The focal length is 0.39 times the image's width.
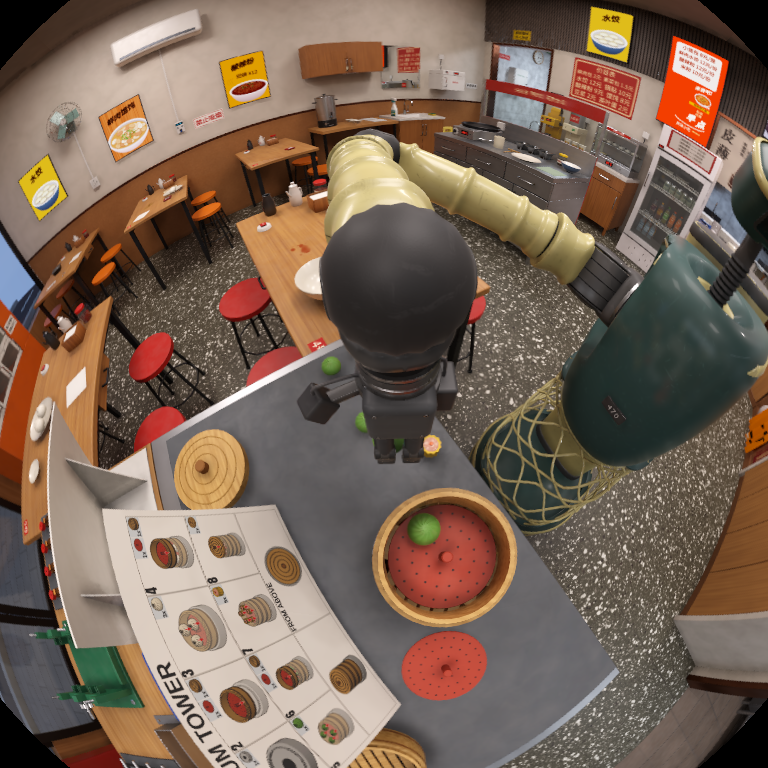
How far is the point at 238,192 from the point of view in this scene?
2.779 metres

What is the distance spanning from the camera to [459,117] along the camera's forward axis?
3.222 meters

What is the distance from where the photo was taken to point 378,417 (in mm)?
218

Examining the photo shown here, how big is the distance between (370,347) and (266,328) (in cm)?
141.8

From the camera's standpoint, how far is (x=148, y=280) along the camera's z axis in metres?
2.349

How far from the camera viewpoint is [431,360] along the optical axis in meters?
0.188

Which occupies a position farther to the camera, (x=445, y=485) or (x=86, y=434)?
(x=86, y=434)

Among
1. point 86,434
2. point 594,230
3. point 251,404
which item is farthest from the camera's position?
point 594,230

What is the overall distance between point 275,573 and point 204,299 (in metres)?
2.336

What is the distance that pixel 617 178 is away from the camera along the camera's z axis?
1.938 meters

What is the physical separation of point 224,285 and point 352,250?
2.498m

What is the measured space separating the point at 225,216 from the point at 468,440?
132.83 inches

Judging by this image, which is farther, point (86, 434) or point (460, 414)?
point (460, 414)

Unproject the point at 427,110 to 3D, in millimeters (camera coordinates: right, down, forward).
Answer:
(619, -3892, 2964)

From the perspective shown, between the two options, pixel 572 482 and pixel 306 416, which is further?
pixel 572 482

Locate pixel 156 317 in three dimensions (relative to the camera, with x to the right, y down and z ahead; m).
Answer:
(-1.950, -0.570, 2.003)

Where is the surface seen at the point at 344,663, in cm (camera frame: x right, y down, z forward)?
(-5.8, 41.3, 30.2)

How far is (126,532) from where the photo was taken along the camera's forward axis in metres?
0.225

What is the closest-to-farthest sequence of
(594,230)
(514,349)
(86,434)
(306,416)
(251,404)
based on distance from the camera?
(306,416) → (251,404) → (86,434) → (514,349) → (594,230)

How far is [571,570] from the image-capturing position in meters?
1.009

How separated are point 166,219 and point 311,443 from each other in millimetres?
3693

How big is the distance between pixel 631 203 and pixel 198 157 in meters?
5.063

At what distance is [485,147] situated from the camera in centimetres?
176.3
